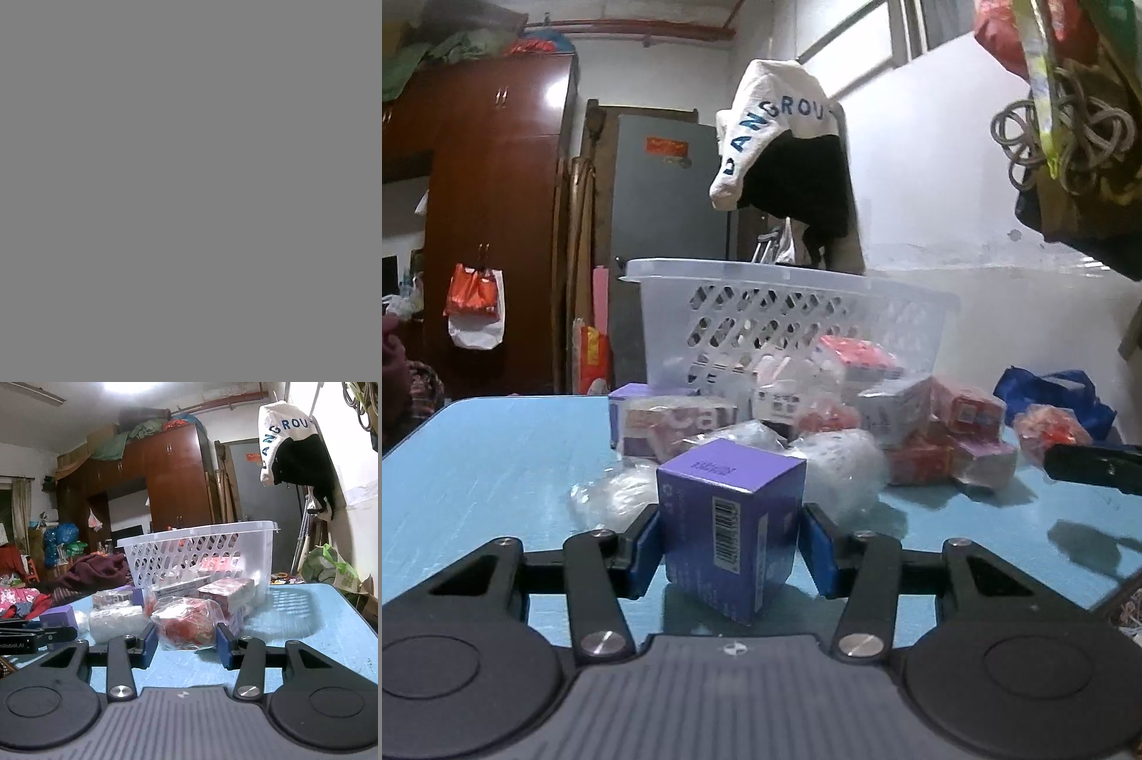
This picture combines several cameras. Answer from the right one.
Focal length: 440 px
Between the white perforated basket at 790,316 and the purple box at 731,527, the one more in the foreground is the purple box.
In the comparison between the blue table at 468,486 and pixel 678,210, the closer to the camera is the blue table at 468,486.
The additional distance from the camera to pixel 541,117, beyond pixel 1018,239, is 110.2 centimeters.
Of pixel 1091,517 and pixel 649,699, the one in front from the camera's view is pixel 649,699.
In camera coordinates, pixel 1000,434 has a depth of 26.8 centimeters.
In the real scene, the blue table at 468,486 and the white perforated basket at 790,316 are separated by 24.3 centimeters, point to point.
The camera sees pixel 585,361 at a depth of 242.3 centimeters.
